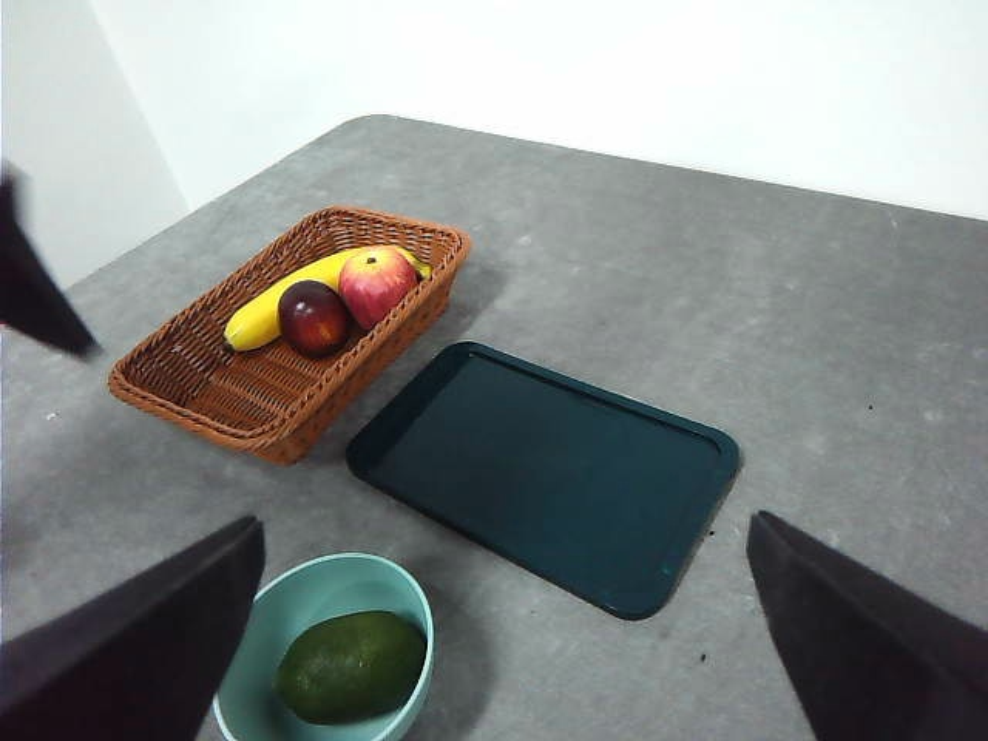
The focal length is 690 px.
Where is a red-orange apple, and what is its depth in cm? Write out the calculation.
Pixel: (375, 280)
Opposite edges: (346, 305), (405, 257)
Span in the image = sqrt((405 - 346)^2 + (305 - 257)^2) = 76 px
Actual span: about 6.6 cm
Depth = focal length * actual span / span in the image = 690 * 6.6 / 76 = 59.9 cm
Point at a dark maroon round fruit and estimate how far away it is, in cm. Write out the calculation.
Pixel: (314, 315)
Opposite edges: (286, 292), (340, 347)
Span in the image = sqrt((340 - 286)^2 + (347 - 292)^2) = 77 px
Actual span: about 6.5 cm
Depth = focal length * actual span / span in the image = 690 * 6.5 / 77 = 58.2 cm
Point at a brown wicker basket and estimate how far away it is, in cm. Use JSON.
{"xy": [203, 394], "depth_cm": 60.5}
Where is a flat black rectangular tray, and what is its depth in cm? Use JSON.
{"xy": [542, 470], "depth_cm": 50.9}
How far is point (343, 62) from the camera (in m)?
1.000
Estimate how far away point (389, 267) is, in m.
0.601
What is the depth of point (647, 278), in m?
0.665
